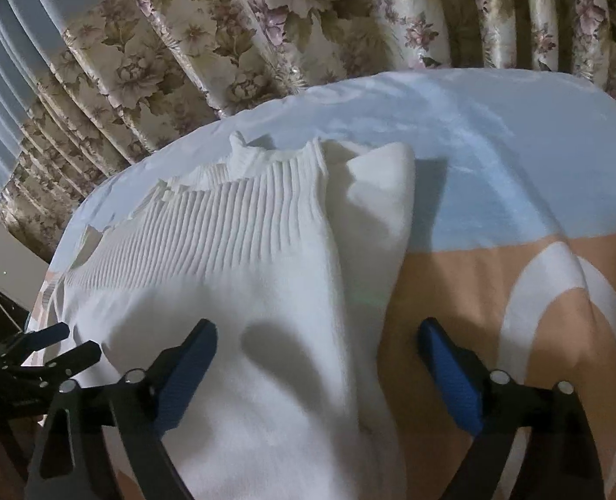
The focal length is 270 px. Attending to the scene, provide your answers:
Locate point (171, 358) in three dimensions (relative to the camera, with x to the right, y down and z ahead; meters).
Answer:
(-0.051, 0.040, 0.085)

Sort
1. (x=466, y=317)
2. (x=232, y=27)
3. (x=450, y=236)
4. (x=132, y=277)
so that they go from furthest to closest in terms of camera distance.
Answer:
(x=232, y=27), (x=132, y=277), (x=450, y=236), (x=466, y=317)

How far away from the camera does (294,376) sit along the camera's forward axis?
0.105 metres

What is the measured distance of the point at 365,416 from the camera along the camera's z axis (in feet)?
0.296

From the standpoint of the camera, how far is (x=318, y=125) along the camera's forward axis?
0.766 ft

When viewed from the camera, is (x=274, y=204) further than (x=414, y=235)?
Yes

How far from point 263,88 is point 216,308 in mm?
549

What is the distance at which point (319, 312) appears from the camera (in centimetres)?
11.2

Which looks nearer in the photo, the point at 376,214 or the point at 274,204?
the point at 376,214

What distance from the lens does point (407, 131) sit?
0.184 m

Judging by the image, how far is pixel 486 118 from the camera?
0.518 ft

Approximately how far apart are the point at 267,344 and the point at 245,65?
1.877ft

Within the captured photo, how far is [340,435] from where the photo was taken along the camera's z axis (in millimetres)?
85

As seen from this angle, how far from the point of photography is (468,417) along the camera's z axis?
62 millimetres

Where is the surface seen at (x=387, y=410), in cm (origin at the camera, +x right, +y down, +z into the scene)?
(3.2, 6.5, 9.2)

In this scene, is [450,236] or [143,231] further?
[143,231]

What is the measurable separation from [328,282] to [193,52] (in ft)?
1.809

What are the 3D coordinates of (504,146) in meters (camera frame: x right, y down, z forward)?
(0.136, -0.072, 0.139)

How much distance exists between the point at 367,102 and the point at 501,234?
7.08 inches

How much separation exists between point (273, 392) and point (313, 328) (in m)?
0.034

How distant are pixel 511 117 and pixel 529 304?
15.5cm

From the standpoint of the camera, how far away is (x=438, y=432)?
0.083m

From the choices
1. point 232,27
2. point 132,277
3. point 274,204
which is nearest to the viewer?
point 274,204
